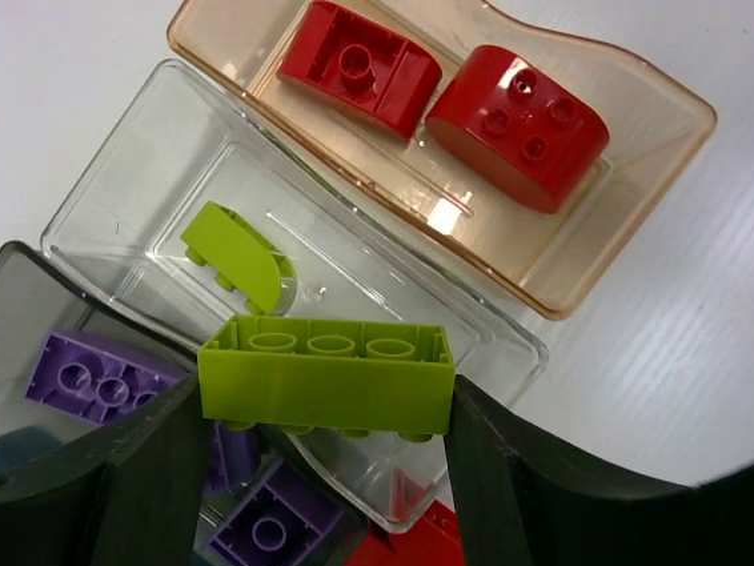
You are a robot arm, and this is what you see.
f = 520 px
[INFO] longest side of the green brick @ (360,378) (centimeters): 6.4
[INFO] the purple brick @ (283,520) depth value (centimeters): 19.8
